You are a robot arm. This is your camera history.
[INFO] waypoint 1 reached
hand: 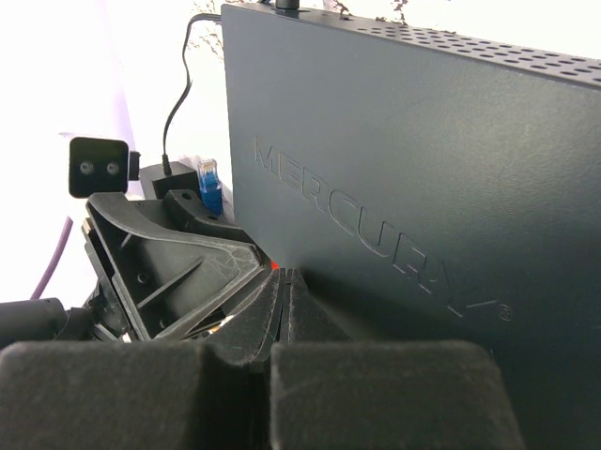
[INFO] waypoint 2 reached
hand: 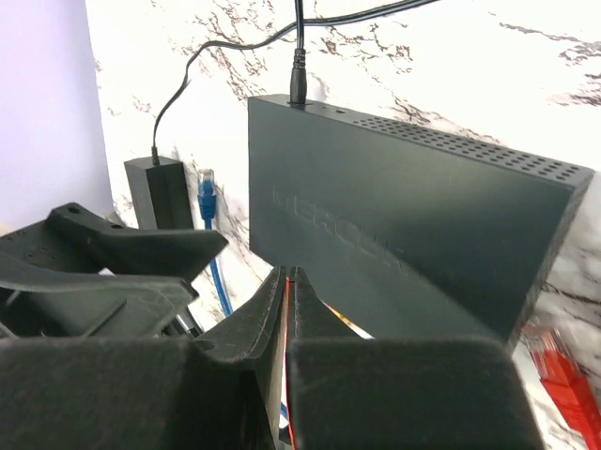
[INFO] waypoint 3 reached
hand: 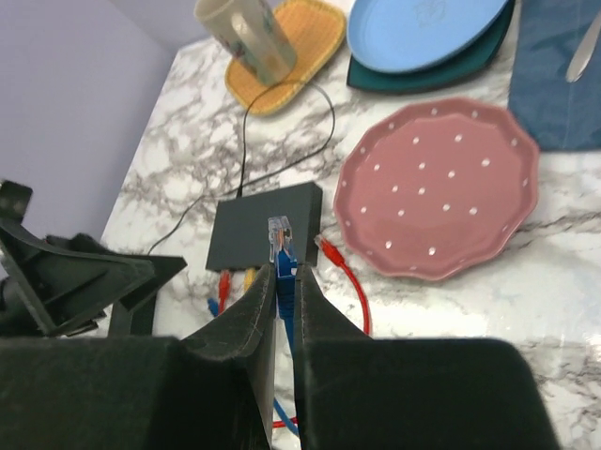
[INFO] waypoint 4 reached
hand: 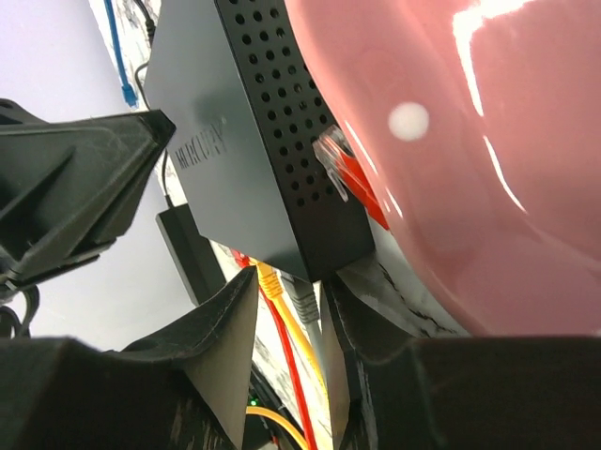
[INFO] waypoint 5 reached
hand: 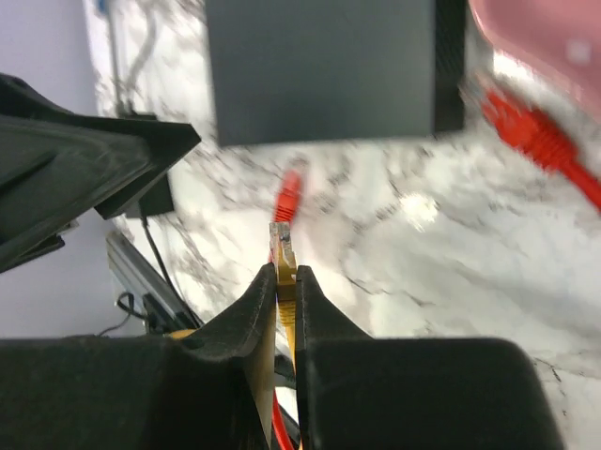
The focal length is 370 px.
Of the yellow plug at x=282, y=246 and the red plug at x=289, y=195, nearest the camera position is the yellow plug.
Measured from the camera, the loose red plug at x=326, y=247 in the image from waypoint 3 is 408 mm away.
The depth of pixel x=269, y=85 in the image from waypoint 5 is 192 mm.
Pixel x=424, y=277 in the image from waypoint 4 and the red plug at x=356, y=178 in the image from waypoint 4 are 38 mm apart.
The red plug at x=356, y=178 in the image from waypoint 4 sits 93 mm from the camera.
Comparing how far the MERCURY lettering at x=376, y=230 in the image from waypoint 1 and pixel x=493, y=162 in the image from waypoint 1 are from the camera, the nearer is pixel x=493, y=162 in the image from waypoint 1.
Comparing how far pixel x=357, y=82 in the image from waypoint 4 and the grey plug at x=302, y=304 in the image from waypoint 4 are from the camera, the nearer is pixel x=357, y=82 in the image from waypoint 4.
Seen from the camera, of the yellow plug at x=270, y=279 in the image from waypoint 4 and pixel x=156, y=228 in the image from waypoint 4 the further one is pixel x=156, y=228 in the image from waypoint 4.
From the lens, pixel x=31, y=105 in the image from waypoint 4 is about 496 mm away.
